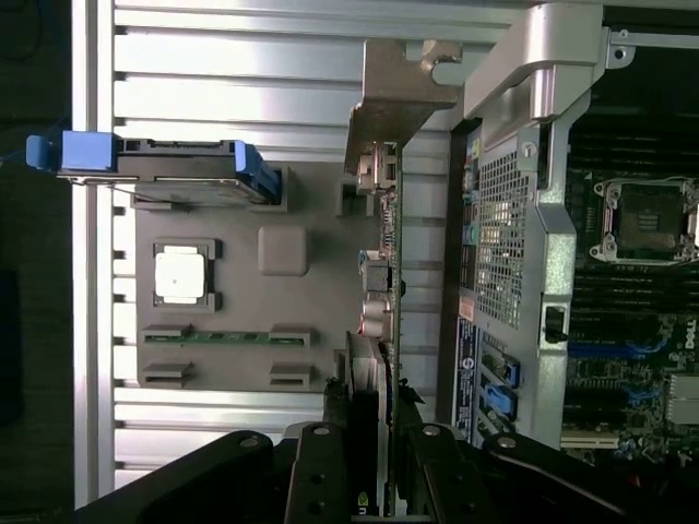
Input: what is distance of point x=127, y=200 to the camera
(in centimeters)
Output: In camera coordinates, point x=127, y=200 has a depth of 38.6 cm.
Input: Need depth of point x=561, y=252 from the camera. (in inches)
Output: In camera coordinates, point x=561, y=252 has a depth of 9.0 in.
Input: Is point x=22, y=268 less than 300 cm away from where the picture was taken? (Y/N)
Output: Y
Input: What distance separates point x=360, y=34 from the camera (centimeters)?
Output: Point x=360, y=34 appears at a camera distance of 38.2 cm.
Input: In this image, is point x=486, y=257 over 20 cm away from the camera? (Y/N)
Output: Y
